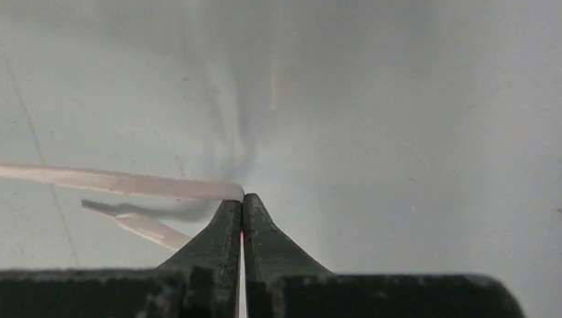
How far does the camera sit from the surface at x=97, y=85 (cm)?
16.0 cm
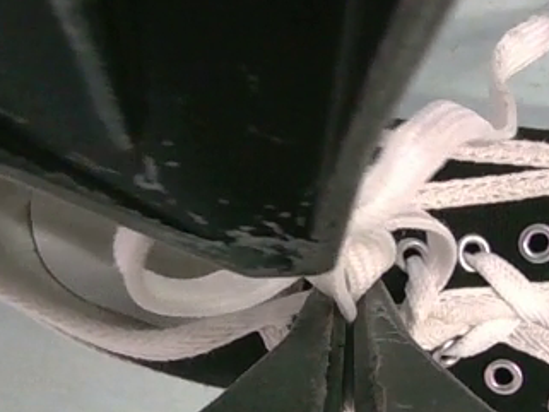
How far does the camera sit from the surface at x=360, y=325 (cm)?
11.2 cm
